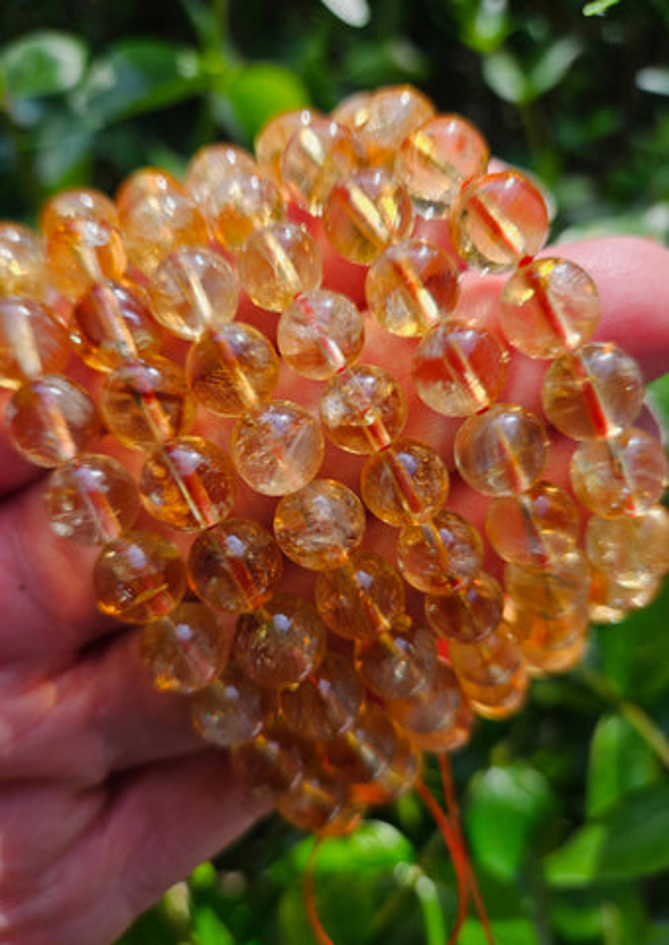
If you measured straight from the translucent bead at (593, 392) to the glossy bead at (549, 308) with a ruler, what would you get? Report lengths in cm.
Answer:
0.9 centimeters
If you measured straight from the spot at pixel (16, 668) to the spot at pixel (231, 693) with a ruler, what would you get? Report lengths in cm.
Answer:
2.4 centimeters
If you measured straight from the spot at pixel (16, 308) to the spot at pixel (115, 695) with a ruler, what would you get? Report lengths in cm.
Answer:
4.4 centimeters
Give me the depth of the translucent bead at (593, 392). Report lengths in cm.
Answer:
13.9 centimeters
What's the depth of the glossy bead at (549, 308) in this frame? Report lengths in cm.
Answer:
13.8 centimeters
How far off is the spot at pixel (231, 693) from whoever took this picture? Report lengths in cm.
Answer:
15.2 centimeters
